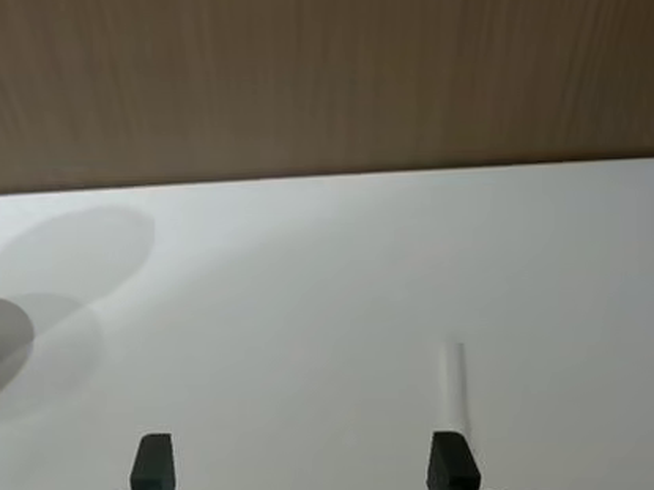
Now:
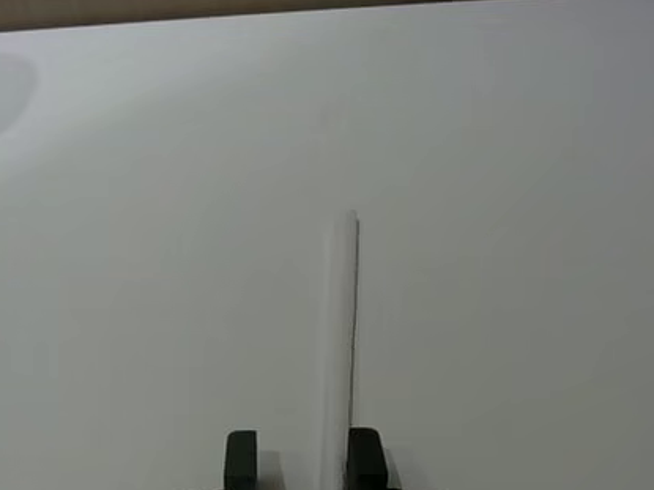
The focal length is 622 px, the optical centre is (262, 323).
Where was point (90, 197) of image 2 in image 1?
[220, 329]
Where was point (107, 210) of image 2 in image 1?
[236, 339]
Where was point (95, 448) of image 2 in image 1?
out of view
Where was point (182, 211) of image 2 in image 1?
[296, 341]
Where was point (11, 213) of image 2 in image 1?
[158, 341]
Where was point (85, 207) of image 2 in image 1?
[218, 336]
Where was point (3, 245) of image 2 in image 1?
[156, 367]
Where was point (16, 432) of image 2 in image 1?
out of view
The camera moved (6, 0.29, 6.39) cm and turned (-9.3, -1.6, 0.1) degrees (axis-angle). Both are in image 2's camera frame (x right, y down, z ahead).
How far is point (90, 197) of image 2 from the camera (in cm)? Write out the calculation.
Match in image 1: (220, 329)
Lens distortion: small
With the camera's turn undone = (220, 329) rotated by (9.3, 1.6, -0.1) degrees = (237, 227)
Shift in x = 237 - 90 = 147 px
Pixels from centre = 237 - 262 = -25 px
Depth = (focal length · move right - pixels from centre · move ahead) / shift = (622 · 6 - (-25) · 6.39) / 147 = (3732 - (-159.75)) / 147 = 3891.75 / 147 = 26.5 cm
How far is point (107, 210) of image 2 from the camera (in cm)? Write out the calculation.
Match in image 1: (236, 339)
Lens distortion: small
With the camera's turn undone = (236, 339) rotated by (9.3, 1.6, -0.1) degrees = (253, 238)
Shift in x = 253 - 107 = 146 px
Pixels from centre = 253 - 262 = -9 px
Depth = (focal length · move right - pixels from centre · move ahead) / shift = (622 · 6 - (-9) · 6.39) / 146 = (3732 - (-57.51)) / 146 = 3789.51 / 146 = 26.0 cm
